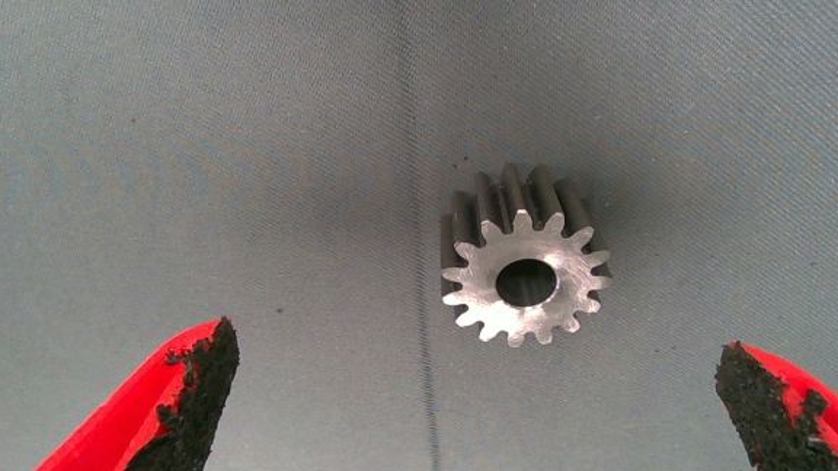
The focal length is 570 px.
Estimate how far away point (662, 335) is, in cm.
17.7
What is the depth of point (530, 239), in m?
0.130
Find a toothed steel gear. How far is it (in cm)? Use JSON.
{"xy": [520, 266], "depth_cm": 14.1}
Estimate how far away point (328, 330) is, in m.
0.177
